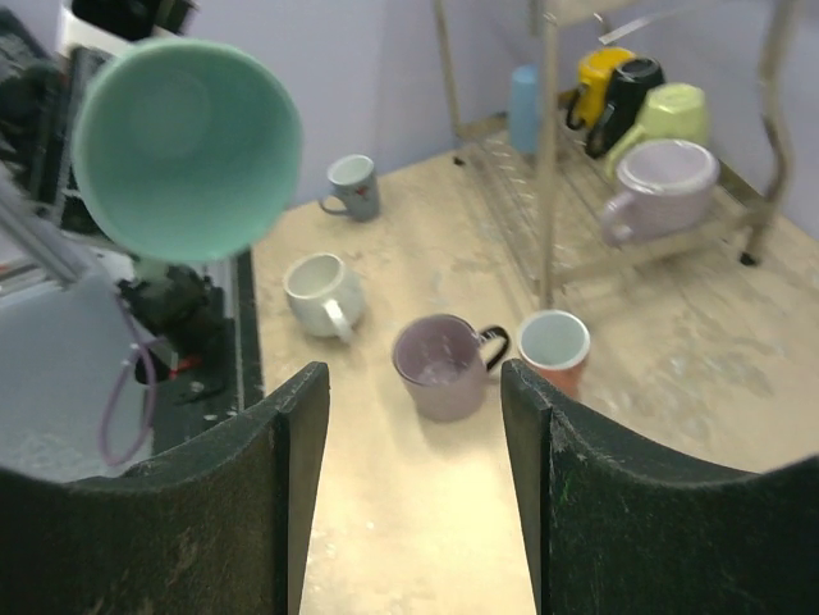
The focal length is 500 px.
- Would `dist(the teal mug near column 186, row 140) < dist(the cup near column 439, row 364)` evaluate to true, with dist measured from the camera?
[A] yes
[B] no
- A
- If this photo were flipped horizontally, which side of the cup near column 439, row 364 would the teal mug near column 186, row 140 appear on, right or left?
[A] right
[B] left
- A
- In the OpenGL convention, where the camera looks down the negative z axis, which object has the more negative z value, the handle near column 330, row 306 or the teal mug near column 186, row 140?
[A] the teal mug
[B] the handle
- B
- From the camera's view, can you rule out the cup near column 439, row 364 being to the right of the teal mug near column 186, row 140?
[A] no
[B] yes
- A
